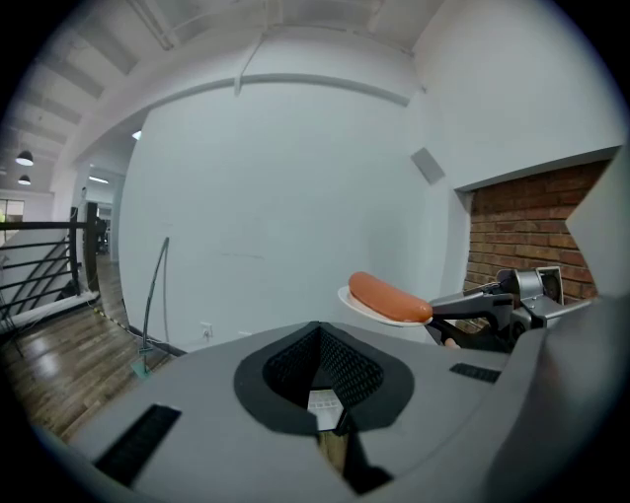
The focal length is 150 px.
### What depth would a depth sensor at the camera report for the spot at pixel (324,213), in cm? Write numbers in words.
Seventy-six centimetres.

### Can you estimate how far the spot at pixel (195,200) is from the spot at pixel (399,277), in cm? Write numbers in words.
One hundred twenty-nine centimetres.

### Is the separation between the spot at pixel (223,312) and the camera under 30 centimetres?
No.

